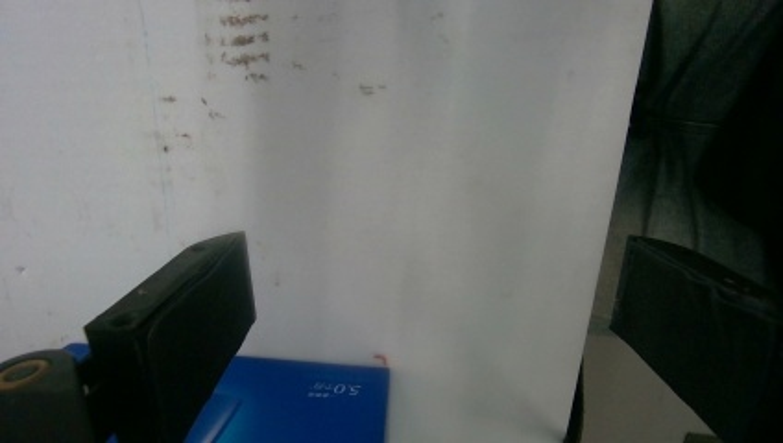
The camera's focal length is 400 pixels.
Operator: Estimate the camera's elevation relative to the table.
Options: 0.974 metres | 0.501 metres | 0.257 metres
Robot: 0.257 metres
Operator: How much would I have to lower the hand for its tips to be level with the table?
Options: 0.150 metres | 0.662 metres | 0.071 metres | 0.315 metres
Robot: 0.150 metres
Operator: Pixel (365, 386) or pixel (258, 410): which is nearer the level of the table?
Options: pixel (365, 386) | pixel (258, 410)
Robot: pixel (365, 386)
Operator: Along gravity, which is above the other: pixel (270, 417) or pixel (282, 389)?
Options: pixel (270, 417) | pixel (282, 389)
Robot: pixel (270, 417)
